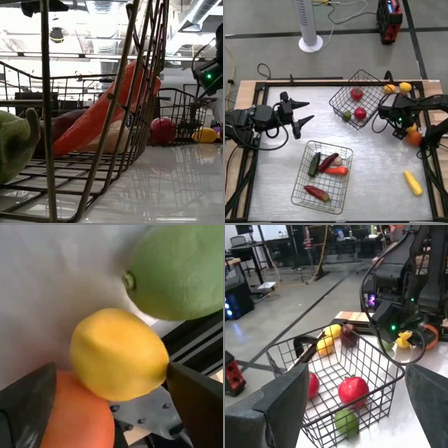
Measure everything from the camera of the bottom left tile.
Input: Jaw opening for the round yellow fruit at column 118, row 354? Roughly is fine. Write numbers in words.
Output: Five centimetres.
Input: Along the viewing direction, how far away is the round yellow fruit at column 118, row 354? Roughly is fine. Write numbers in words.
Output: Nine centimetres.
